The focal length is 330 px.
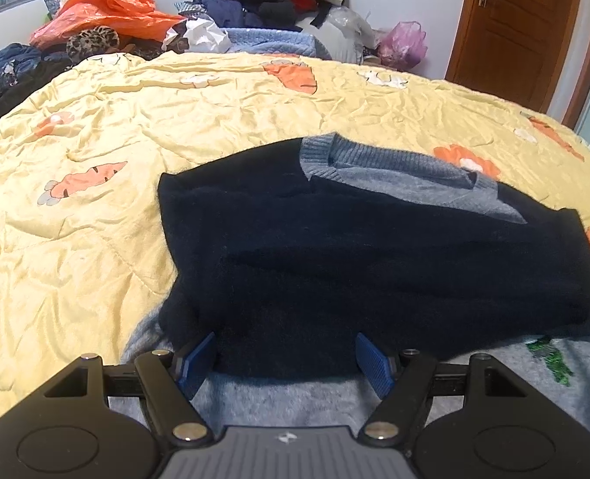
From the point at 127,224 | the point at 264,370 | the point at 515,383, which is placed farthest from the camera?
the point at 127,224

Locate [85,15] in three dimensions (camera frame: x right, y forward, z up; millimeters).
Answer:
(-580, 607, 648)

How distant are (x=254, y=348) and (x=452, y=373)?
0.343 ft

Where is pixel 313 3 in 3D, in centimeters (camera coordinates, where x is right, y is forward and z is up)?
(11.1, 146.8, 132.6)

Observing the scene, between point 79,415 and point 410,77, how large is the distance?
29.06 inches

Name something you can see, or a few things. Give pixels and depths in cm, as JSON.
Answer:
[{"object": "yellow carrot-print quilt", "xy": [72, 238], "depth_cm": 21.4}, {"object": "grey fleece garment", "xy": [290, 395], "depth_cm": 15.1}]

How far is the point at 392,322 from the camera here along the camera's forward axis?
0.178 m

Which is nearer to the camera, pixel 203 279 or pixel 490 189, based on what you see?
pixel 203 279

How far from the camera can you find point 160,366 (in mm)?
86

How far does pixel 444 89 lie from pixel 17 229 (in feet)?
2.420

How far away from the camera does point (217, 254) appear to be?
186 millimetres

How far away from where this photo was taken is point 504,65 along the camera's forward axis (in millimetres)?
1730

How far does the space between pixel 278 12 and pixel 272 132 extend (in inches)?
54.99

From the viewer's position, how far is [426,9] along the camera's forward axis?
1680 millimetres

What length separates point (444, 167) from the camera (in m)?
0.306

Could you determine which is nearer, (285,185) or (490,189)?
(285,185)

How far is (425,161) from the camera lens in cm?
30.7

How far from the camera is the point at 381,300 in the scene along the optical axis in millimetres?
184
